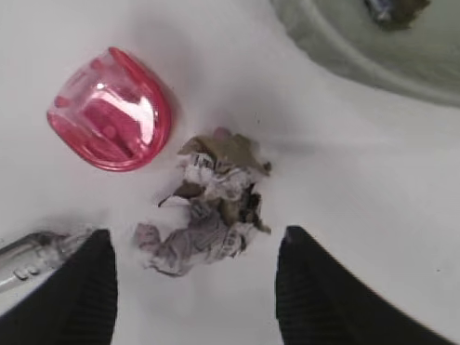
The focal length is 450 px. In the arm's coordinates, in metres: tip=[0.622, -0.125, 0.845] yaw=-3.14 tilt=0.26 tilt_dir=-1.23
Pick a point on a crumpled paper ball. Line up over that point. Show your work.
Crumpled paper ball: pixel (205, 209)
Going straight down, the gripper lands at: (201, 198)
Error right in the picture: about 0.001 m
Error up in the picture: about -0.004 m
Picture right, in the arm's axes = (cos(yaw), sin(yaw)) = (cos(-3.14), sin(-3.14)) = (-1.000, -0.002)
Picture up, in the arm's axes = (-sin(yaw), cos(yaw)) = (0.002, -1.000)
Move = error right * picture right + error up * picture up = 0.001 * (-1.000, -0.002) + (-0.004) * (0.002, -1.000) = (-0.001, 0.004) m
Target = tip + move = (0.622, -0.125) + (-0.001, 0.004) = (0.621, -0.121) m
Distance to move = sqrt((-0.001)^2 + 0.004^2) = 0.004 m
Lined up already (within 0.02 m)? 0.004 < 0.02, so yes
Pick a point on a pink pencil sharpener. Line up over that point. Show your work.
Pink pencil sharpener: pixel (111, 109)
Going straight down, the gripper lands at: (201, 198)
Error right in the picture: about -0.032 m
Error up in the picture: about 0.031 m
Picture right, in the arm's axes = (cos(yaw), sin(yaw)) = (cos(-3.14), sin(-3.14)) = (-1.000, -0.002)
Picture up, in the arm's axes = (-sin(yaw), cos(yaw)) = (0.002, -1.000)
Move = error right * picture right + error up * picture up = -0.032 * (-1.000, -0.002) + 0.031 * (0.002, -1.000) = (0.032, -0.031) m
Target = tip + move = (0.622, -0.125) + (0.032, -0.031) = (0.654, -0.156) m
Distance to move = sqrt(0.032^2 + (-0.031)^2) = 0.045 m
Lined up already (within 0.02 m)? 0.045 >= 0.02, so no
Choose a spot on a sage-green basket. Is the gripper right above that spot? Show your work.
Sage-green basket: pixel (317, 28)
Going straight down, the gripper lands at: (201, 198)
Error right in the picture: about 0.040 m
Error up in the picture: about 0.059 m
Picture right, in the arm's axes = (cos(yaw), sin(yaw)) = (cos(-3.14), sin(-3.14)) = (-1.000, -0.002)
Picture up, in the arm's axes = (-sin(yaw), cos(yaw)) = (0.002, -1.000)
Move = error right * picture right + error up * picture up = 0.040 * (-1.000, -0.002) + 0.059 * (0.002, -1.000) = (-0.040, -0.059) m
Target = tip + move = (0.622, -0.125) + (-0.040, -0.059) = (0.582, -0.184) m
Distance to move = sqrt((-0.040)^2 + (-0.059)^2) = 0.071 m
Lined up (within 0.02 m)? 0.071 >= 0.02, so no
